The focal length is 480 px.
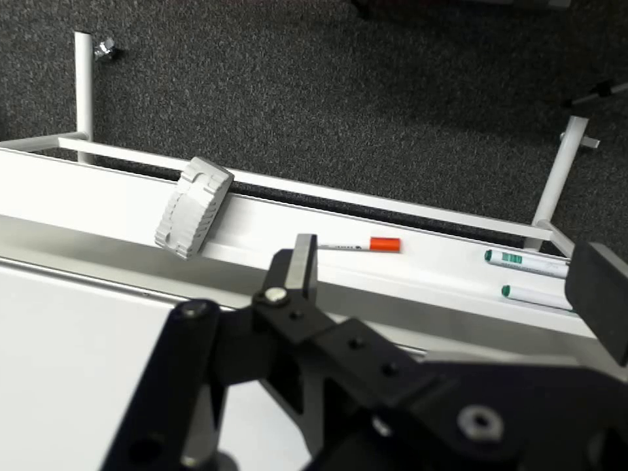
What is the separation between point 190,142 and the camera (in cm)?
135.1

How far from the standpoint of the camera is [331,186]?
130.5 centimetres

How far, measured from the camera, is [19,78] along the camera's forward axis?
139.4 cm

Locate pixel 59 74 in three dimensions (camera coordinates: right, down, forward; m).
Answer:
(-0.707, -0.450, 1.367)

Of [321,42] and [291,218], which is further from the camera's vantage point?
[321,42]

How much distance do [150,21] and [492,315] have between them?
1142 millimetres

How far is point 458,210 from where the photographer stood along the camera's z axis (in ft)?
4.109

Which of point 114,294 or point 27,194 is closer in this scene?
point 114,294

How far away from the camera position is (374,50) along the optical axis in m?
1.179

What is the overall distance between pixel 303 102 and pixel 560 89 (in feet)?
2.079

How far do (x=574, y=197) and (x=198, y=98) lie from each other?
3.359 feet

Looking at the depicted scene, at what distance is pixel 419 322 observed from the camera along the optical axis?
1.140 m

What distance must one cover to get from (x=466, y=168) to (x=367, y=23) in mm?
437

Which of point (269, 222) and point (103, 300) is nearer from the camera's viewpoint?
point (103, 300)

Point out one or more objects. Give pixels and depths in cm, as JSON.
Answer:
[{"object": "eraser", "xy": [193, 206], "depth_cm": 59.0}, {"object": "red-capped marker", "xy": [385, 245], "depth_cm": 63.1}, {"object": "white tray", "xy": [81, 199], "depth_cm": 71.6}]

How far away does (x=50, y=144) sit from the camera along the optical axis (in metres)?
1.179

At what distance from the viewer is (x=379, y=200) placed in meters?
1.086

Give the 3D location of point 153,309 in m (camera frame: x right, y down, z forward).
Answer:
(-0.151, 0.070, 0.457)
